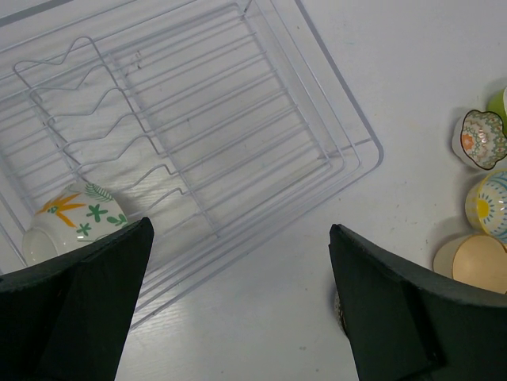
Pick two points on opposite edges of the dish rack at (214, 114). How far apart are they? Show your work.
Actual size: about 38.1 cm
Opposite edges: (86, 16), (224, 268)
Size in pixels = sqrt((224 - 86)^2 + (268 - 16)^2) = 287 px
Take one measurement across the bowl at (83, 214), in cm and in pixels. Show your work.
Actual size: about 9.1 cm
Opposite edges: (22, 241), (113, 198)
Size in pixels = sqrt((113 - 22)^2 + (241 - 198)^2) = 101 px
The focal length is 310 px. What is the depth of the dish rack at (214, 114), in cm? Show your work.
Depth = focal length * actual size / size in pixels = 310 * 38.1 / 287 = 41.2 cm
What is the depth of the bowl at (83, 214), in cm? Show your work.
Depth = focal length * actual size / size in pixels = 310 * 9.1 / 101 = 27.9 cm
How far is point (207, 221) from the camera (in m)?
0.42
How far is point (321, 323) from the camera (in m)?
0.45
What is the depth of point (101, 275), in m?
0.10
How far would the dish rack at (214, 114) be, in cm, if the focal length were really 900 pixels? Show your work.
Depth = focal length * actual size / size in pixels = 900 * 38.1 / 287 = 119.5 cm
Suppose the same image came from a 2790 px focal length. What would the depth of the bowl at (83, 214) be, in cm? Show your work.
Depth = focal length * actual size / size in pixels = 2790 * 9.1 / 101 = 251.4 cm
